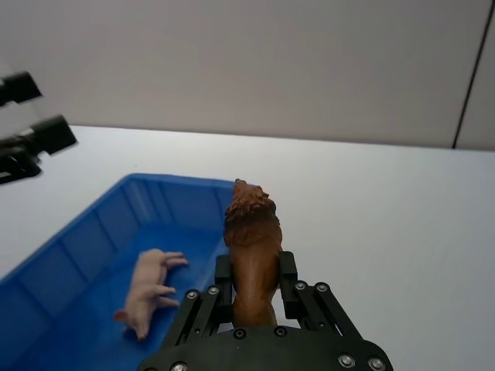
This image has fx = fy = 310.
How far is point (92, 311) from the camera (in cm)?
29.9
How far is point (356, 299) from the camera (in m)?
0.278
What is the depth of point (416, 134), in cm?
47.1
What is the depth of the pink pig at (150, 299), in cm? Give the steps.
Physical size ≈ 8.4 cm
Edge pixels: (136, 333), (170, 252)
Size in the image = √((170 − 136)² + (333 − 252)²) = 88 px
Distance = focal length × physical size / size in the image = 310 × 8.4 / 88 = 29.6 cm
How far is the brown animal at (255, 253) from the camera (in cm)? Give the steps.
Physical size ≈ 2.6 cm
Edge pixels: (230, 253), (278, 253)
Size in the image = 278 − 230 = 48 px
Distance = focal length × physical size / size in the image = 310 × 2.6 / 48 = 16.8 cm
